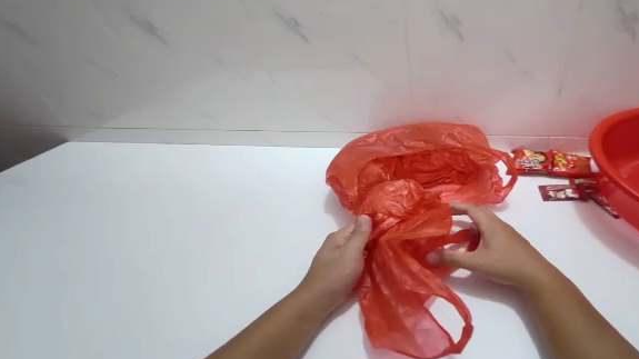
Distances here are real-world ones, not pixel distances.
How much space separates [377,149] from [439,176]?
0.133 metres

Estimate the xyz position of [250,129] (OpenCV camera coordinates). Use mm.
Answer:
(-137, -143, 800)

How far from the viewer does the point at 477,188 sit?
21.22 inches

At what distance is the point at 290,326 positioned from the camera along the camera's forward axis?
1.303 feet

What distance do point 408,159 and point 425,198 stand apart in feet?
0.683

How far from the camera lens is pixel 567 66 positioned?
440 millimetres

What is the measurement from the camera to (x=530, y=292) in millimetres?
338

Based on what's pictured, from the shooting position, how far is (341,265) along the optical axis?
1.378 feet

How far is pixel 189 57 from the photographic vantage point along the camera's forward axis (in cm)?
68.3

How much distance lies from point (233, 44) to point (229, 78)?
0.092 meters

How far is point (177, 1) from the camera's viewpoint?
592 millimetres

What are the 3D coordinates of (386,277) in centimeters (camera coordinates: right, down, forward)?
(7.2, 13.3, 38.6)

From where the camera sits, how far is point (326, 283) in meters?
0.412

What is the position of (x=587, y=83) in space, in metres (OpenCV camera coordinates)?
(0.427, -0.199, 0.454)

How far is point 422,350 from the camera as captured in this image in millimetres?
332
